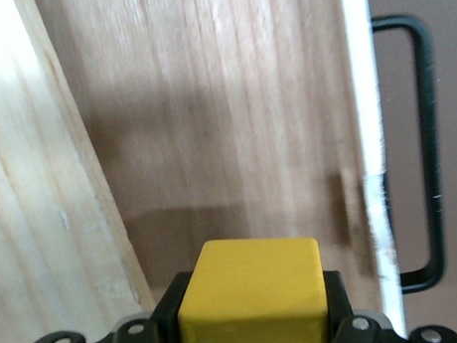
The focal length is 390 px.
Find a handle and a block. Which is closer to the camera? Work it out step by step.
Handle: pixel (418, 280), depth ~ 24.6 cm
Block: pixel (253, 310), depth ~ 13.0 cm
Comparison: 13.0 < 24.6
Closer to the camera: block
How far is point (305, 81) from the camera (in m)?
0.212
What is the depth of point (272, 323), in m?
0.128
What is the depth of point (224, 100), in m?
0.220
